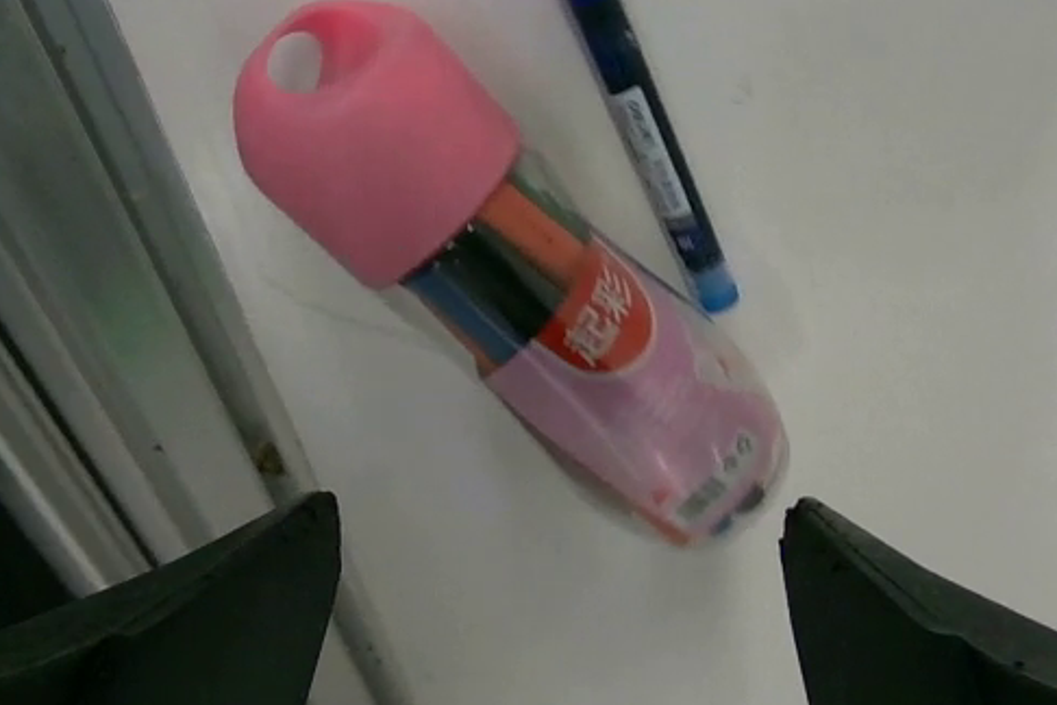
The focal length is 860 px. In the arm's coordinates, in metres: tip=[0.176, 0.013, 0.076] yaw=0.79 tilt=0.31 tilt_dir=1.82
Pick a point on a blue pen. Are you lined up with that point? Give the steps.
Blue pen: pixel (599, 14)
Where the gripper would land: (542, 426)
Error right in the picture ≈ 0.016 m
Error up in the picture ≈ 0.069 m
Picture right, in the arm's axes = (cos(yaw), sin(yaw)) = (cos(0.79), sin(0.79)) = (0.704, 0.710)
Picture up, in the arm's axes = (-sin(yaw), cos(yaw)) = (-0.710, 0.704)
Move = error right × picture right + error up × picture up = 0.016 × (0.704, 0.710) + 0.069 × (-0.710, 0.704) = (-0.038, 0.060) m
Goal = tip + move = (0.176, 0.013) + (-0.038, 0.060) = (0.138, 0.073) m
Distance to move = √((-0.038)² + 0.060²) = 0.071 m
Lined up (within 0.02 m)? 0.071 ≥ 0.02, so no
